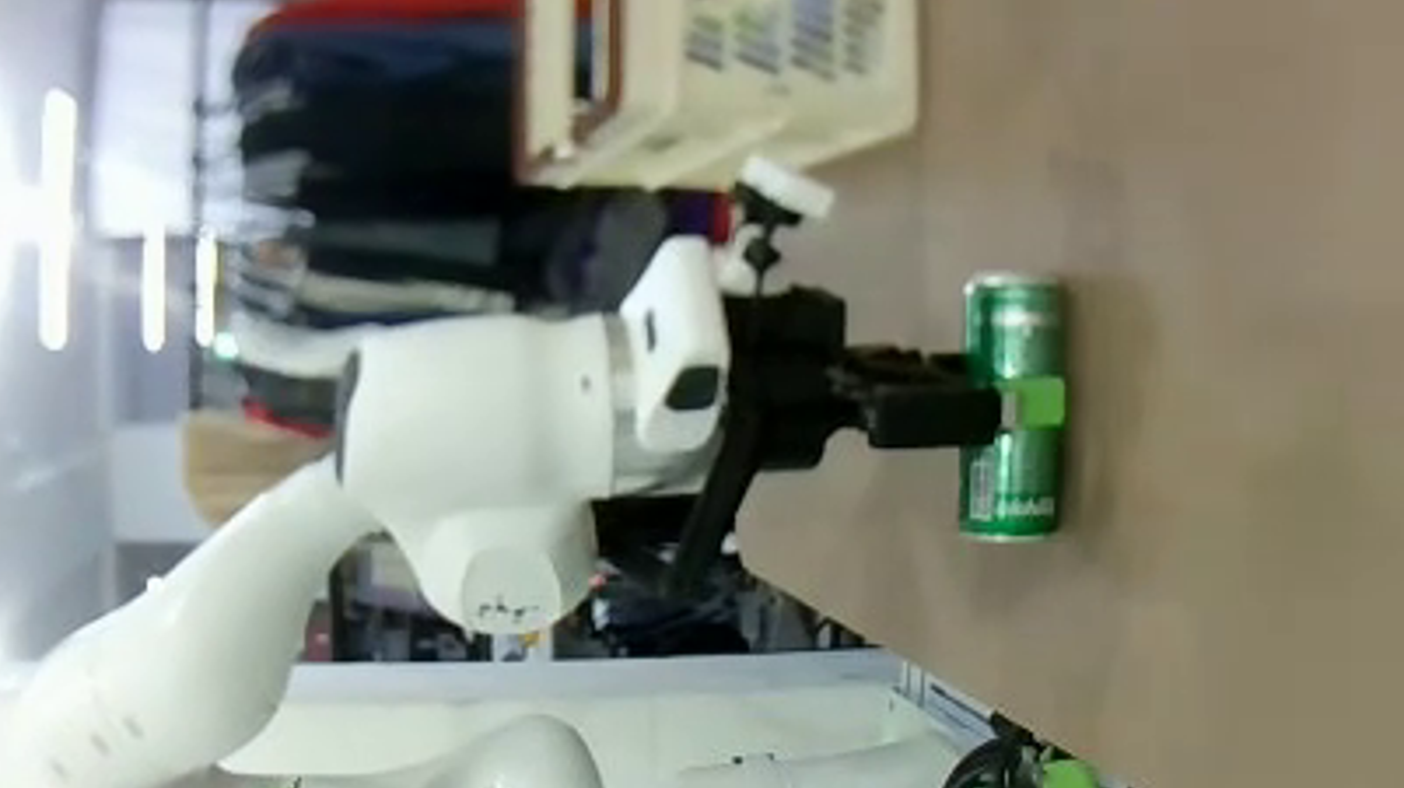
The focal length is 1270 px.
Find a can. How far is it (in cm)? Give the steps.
Location: (1017, 453)
Endpoints: (1013, 274), (1013, 541)
Size in the image = 541 - 274 = 267 px
True size ≈ 13.2 cm
Distance from the camera = focal length · true size / size in the image = 1270 · 13.2 / 267 = 62.8 cm
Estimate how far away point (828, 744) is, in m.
1.733
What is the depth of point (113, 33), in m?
3.730
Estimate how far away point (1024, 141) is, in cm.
65.7
